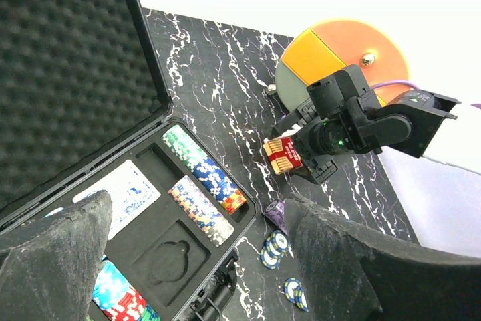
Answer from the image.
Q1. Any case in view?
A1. Yep.

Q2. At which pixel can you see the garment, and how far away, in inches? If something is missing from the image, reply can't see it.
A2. can't see it

